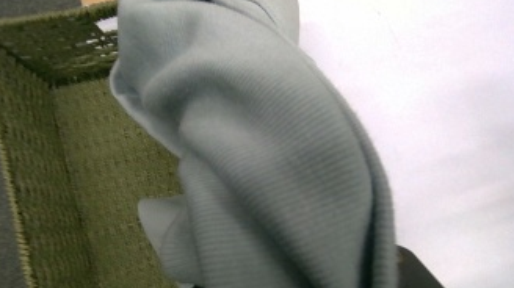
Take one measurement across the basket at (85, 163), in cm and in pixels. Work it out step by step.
Actual size ≈ 16.1 cm
Edge pixels: (8, 194), (172, 157)
Apparent size = √((172 − 8)² + (194 − 157)²) = 168 px
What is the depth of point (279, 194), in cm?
6.4
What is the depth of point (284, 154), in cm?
6.6
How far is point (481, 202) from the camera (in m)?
0.413
